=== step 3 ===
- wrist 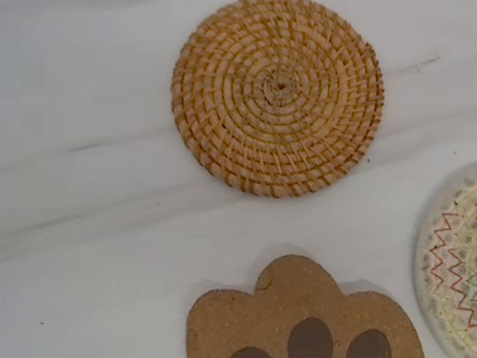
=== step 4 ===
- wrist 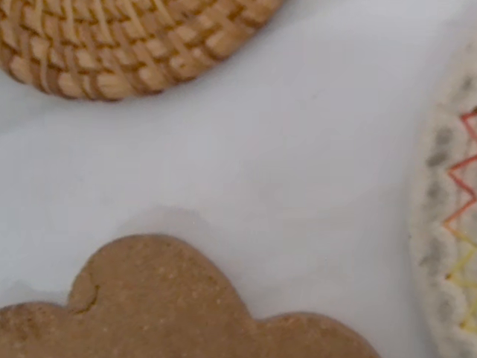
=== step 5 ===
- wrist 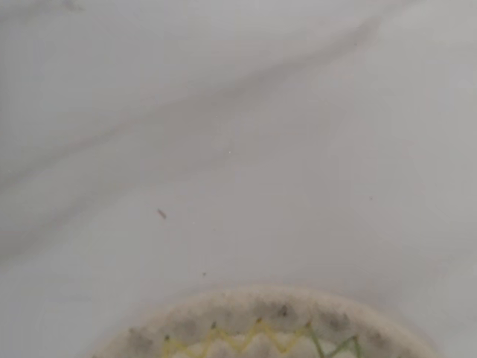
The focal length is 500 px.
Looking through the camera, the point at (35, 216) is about 4 in away.
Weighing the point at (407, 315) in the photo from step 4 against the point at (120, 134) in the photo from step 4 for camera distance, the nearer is the point at (407, 315) in the photo from step 4.
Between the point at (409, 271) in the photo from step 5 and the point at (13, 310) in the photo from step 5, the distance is 3 in.
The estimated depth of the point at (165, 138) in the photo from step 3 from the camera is 10 in.
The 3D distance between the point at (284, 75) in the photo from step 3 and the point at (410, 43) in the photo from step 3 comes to 3 in.
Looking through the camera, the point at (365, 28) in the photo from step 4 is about 4 in away.
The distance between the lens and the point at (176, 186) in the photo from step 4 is 4 in.
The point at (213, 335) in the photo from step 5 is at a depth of 4 in.
